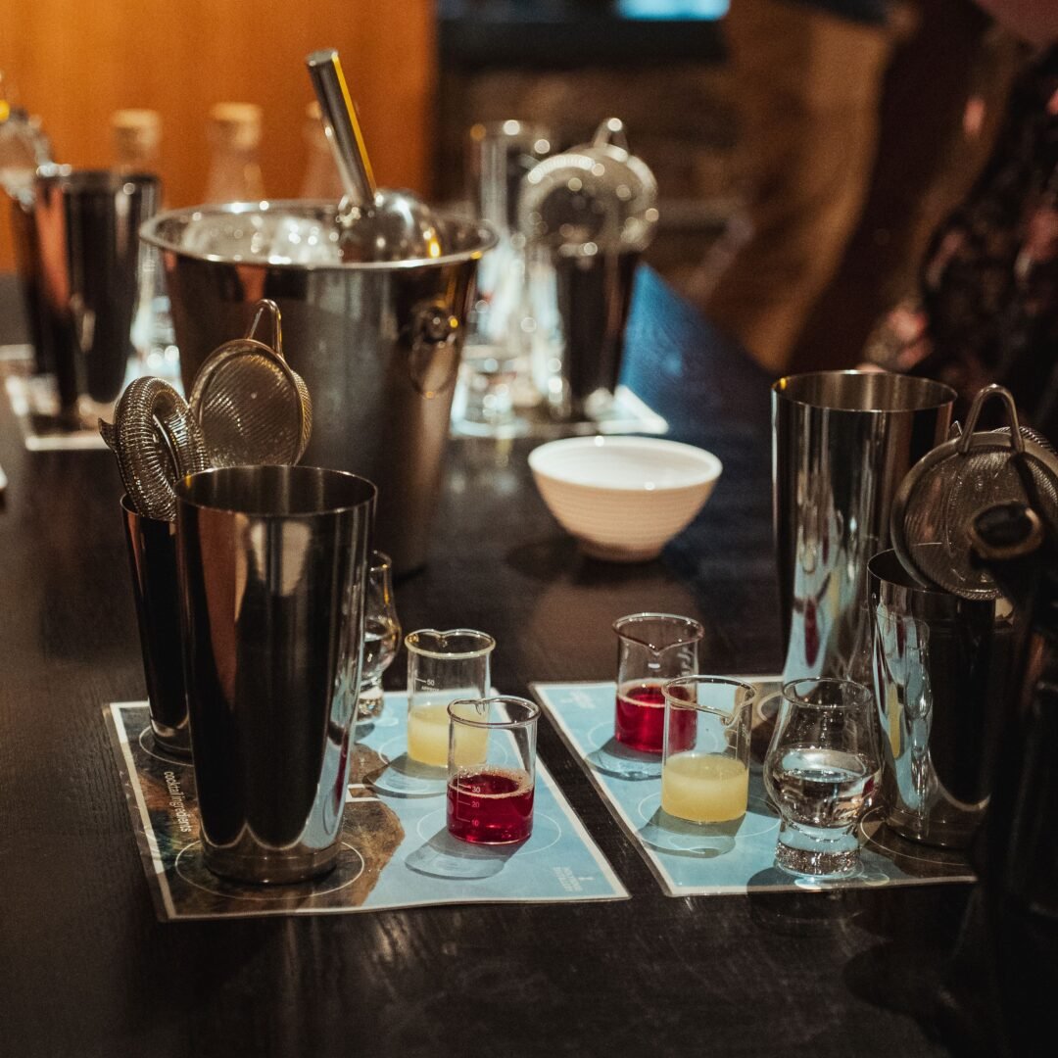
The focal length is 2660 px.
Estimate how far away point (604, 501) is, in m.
1.58
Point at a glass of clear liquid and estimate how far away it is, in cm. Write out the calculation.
Pixel: (823, 775)
Edges: (817, 876), (828, 679)
Size in the image = sqrt((828 - 817)**2 + (876 - 679)**2) = 197 px
True size ~ 9.0 cm
Distance = focal length * true size / size in the image = 2660 * 9.0 / 197 = 121.5 cm
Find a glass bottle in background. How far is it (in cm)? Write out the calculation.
Pixel: (153, 276)
Edges: (133, 109), (161, 378)
Size in the image = sqrt((161 - 133)**2 + (378 - 109)**2) = 270 px
True size ~ 21.0 cm
Distance = focal length * true size / size in the image = 2660 * 21.0 / 270 = 206.9 cm
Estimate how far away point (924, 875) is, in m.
1.21
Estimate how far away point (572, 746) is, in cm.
131.8
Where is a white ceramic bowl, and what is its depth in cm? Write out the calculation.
Pixel: (622, 491)
Edges: (538, 487), (709, 493)
Size in the image = sqrt((709 - 538)**2 + (493 - 487)**2) = 171 px
True size ~ 10.3 cm
Distance = focal length * true size / size in the image = 2660 * 10.3 / 171 = 160.2 cm
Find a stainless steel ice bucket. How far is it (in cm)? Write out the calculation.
Pixel: (341, 344)
Edges: (208, 208), (442, 467)
Size in the image = sqrt((442 - 208)**2 + (467 - 208)**2) = 349 px
True size ~ 19.8 cm
Distance = focal length * true size / size in the image = 2660 * 19.8 / 349 = 150.9 cm
